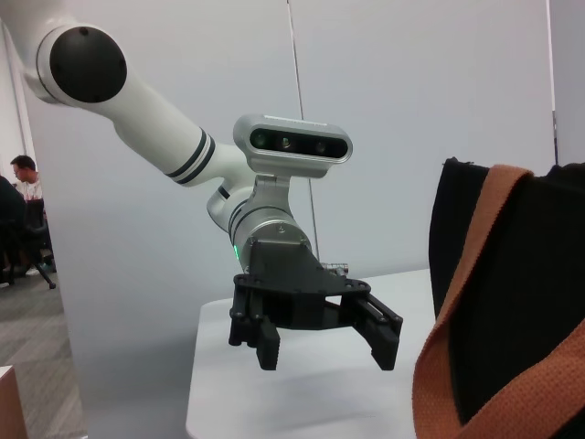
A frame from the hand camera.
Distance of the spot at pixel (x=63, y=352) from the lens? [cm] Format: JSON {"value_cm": 260.4}
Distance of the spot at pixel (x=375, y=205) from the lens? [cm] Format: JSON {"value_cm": 88.4}
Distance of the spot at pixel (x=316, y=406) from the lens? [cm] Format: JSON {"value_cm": 49.7}
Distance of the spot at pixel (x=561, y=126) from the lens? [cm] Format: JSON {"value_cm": 90.2}
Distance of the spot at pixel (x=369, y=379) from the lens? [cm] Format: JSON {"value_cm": 54.0}
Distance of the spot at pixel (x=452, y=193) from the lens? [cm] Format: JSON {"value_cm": 31.3}
